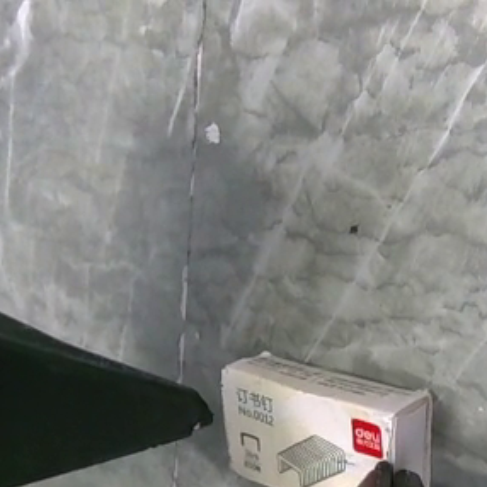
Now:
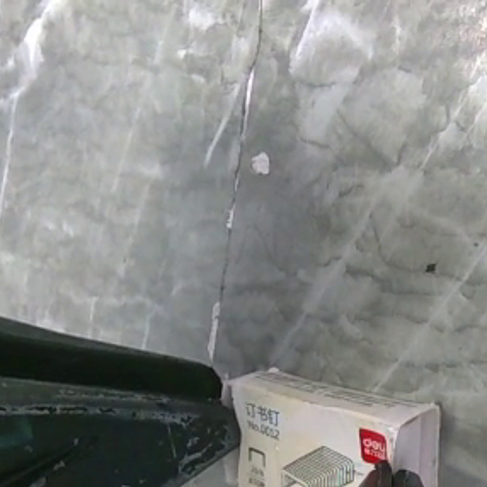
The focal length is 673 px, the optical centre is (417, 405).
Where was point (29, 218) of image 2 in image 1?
[32, 190]
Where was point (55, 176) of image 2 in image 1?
[49, 149]
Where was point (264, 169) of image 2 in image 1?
[216, 138]
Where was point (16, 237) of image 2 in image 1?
[22, 208]
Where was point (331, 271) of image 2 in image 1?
[274, 234]
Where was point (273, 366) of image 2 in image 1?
[233, 325]
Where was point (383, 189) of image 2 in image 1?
[312, 156]
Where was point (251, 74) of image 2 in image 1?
[199, 48]
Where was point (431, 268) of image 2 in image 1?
[354, 229]
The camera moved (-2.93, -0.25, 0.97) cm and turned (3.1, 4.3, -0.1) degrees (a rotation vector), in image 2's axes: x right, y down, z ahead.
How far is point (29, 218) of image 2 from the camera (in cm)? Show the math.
Same point in image 1: (32, 190)
Lens distortion: too large to triangulate
Depth by eye ≈ 25.1 cm
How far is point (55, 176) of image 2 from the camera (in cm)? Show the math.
Same point in image 1: (49, 149)
Lens distortion: small
Without the rotation = (49, 149) rotated by (-3.1, -4.3, 0.1) degrees = (-11, 179)
Parallax in x = -11 - 55 = -66 px
Pixels from centre = -11 - 417 = -428 px
Depth = (focal length * move right - pixels from centre * move ahead) / parallax = (673 * (-2.93) - (-428) * 0.97) / (-66) = (-1971.89 - (-415.16)) / (-66) = -1556.73 / (-66) = 23.6 cm
